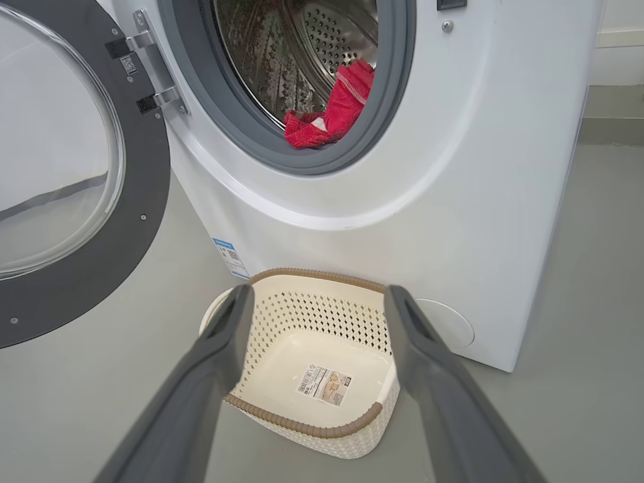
am i right that the drum at (309, 40) is further from camera than pixel (616, 366)
(Y/N) Y
If you measured straight from the drum at (309, 40) to pixel (247, 19) with a ruler, what would you get, in metres? Straight-line distance, the drum at (309, 40) to pixel (247, 19): 0.121 m.
From where this photo was taken, how far away is pixel (332, 404), in metres? Pixel (332, 404) has a depth from the camera of 0.480 m.
what depth is pixel (109, 69) at
(Unit: metres) The camera sees pixel (109, 69) at a depth of 0.399 m.
Estimate how far from the lens pixel (51, 465) is. (Unit: metres) Along the camera's viewing axis, pixel (51, 465) is 0.507 m out.
